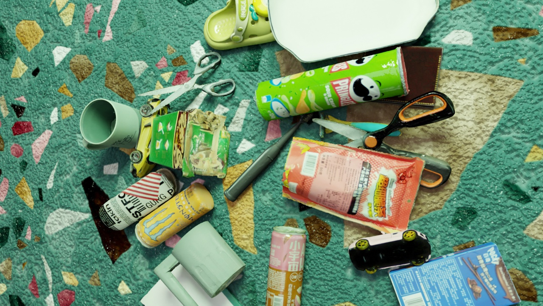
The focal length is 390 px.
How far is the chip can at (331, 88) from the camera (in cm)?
62.1
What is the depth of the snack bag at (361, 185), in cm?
61.5
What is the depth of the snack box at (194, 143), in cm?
69.6
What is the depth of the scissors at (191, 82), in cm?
71.4
